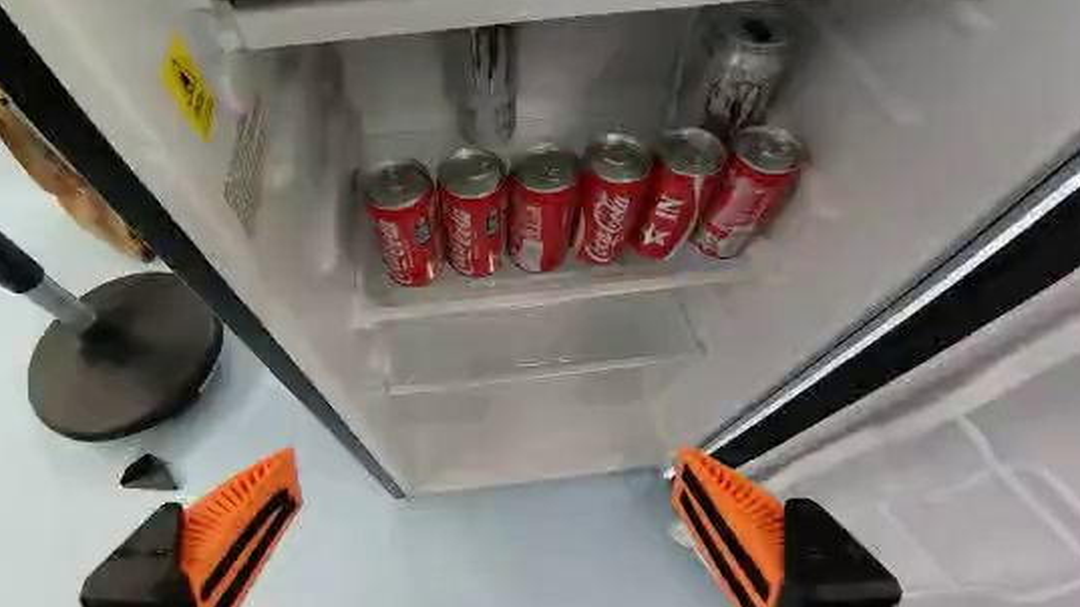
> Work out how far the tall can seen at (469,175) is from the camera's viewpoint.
37.3cm
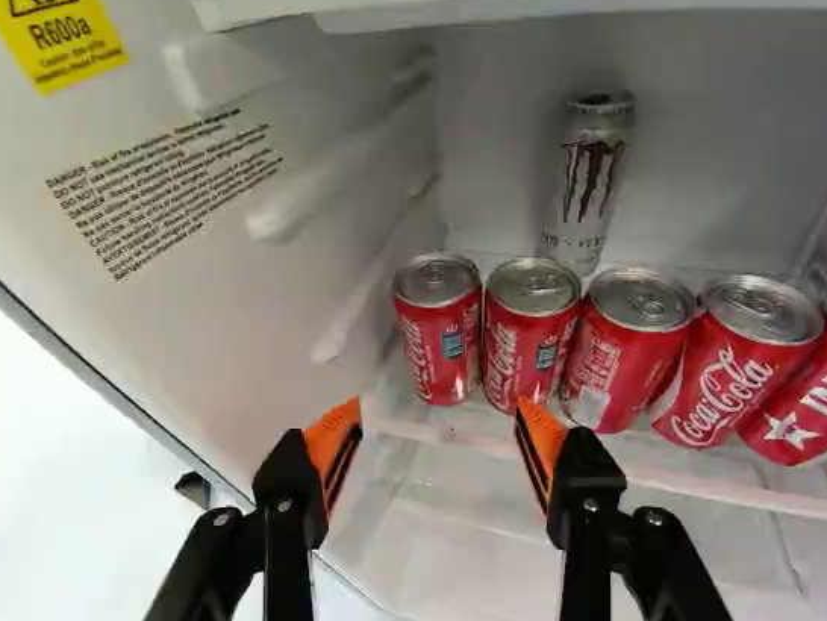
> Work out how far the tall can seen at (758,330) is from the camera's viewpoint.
17.6cm
